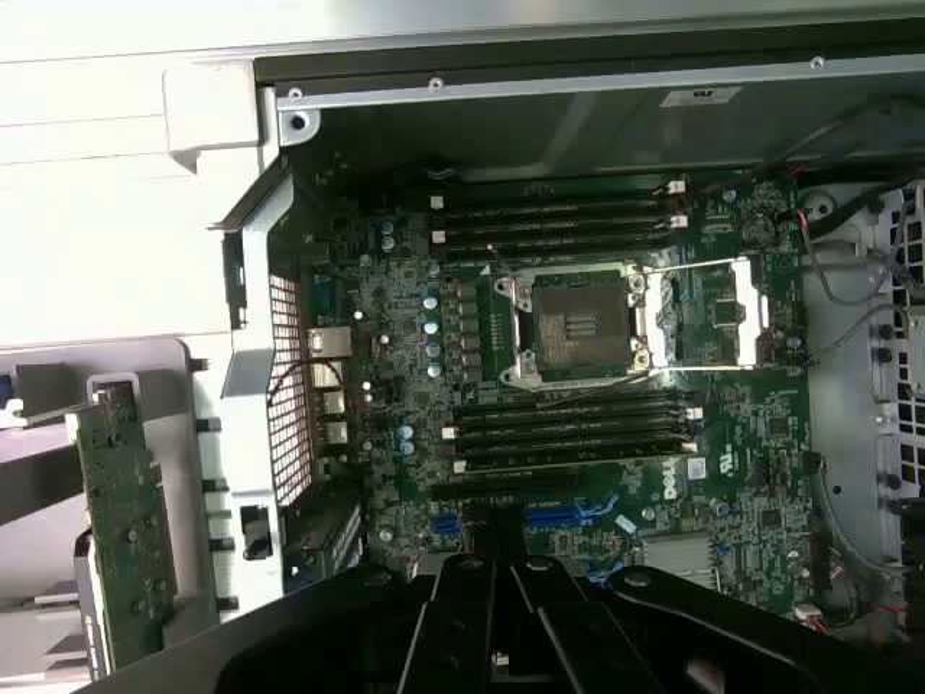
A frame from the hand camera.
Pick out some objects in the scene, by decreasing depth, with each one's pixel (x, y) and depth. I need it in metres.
- green computer motherboard: [619, 362]; 0.351 m
- green circuit board card: [122, 482]; 0.310 m

